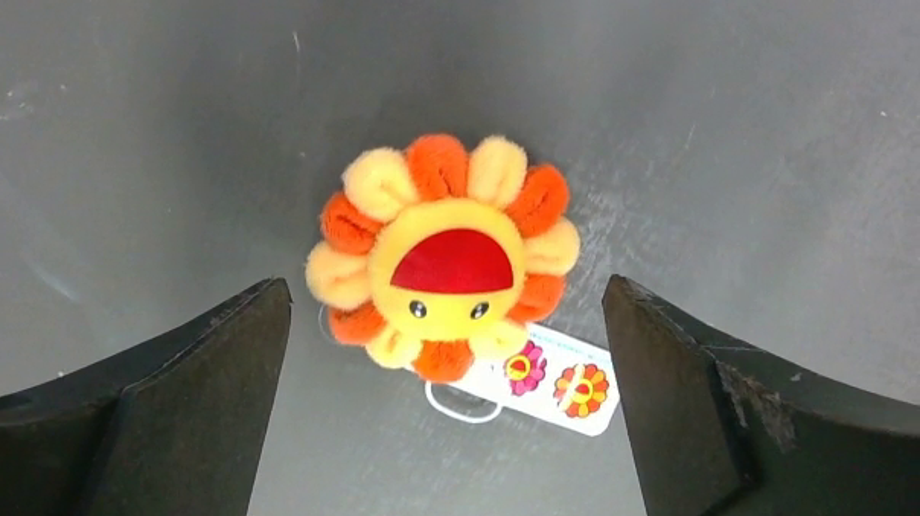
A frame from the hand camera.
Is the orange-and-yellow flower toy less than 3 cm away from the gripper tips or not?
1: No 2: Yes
2: Yes
